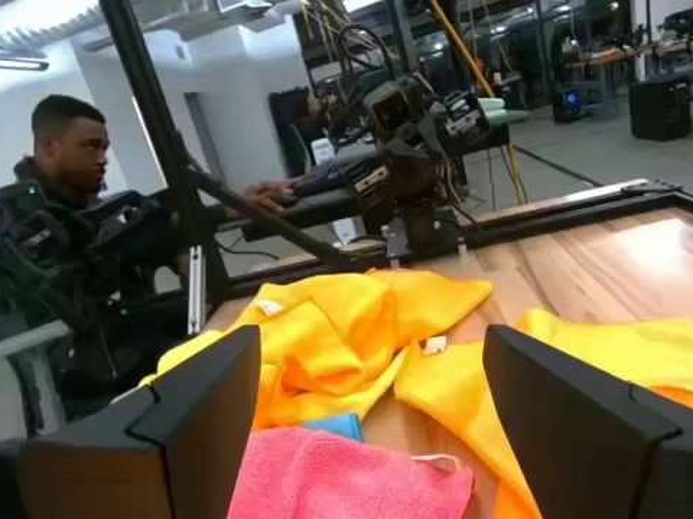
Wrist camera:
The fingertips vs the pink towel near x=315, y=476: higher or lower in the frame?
Higher.

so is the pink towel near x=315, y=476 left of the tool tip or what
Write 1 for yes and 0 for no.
1

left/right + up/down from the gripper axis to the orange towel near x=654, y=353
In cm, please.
25.4 cm right, 15.3 cm down.

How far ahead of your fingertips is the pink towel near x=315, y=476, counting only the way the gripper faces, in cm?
About 14.7 cm.

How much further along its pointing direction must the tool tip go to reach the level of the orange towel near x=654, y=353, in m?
About 0.244 m.

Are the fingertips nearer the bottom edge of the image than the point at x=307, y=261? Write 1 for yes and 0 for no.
1.

